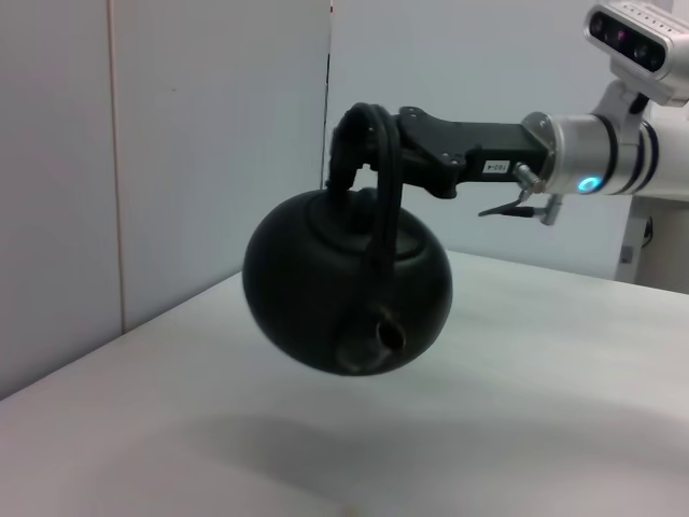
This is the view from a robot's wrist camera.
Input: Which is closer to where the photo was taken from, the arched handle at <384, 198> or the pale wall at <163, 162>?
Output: The arched handle
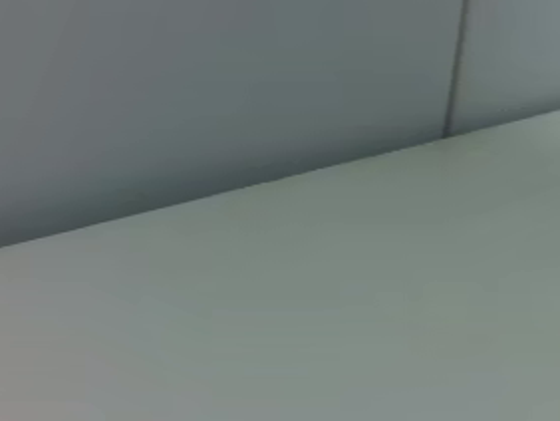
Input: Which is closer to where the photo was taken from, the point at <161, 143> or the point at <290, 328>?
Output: The point at <290, 328>
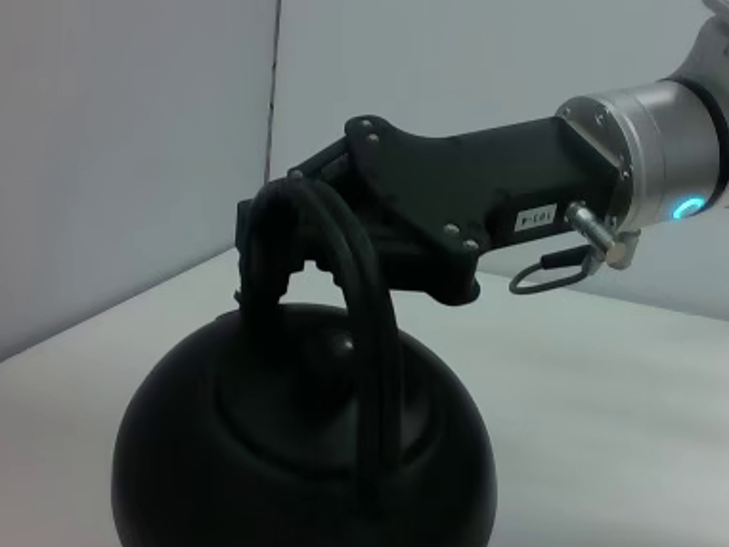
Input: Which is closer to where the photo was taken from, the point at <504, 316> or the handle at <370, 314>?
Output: The handle at <370, 314>
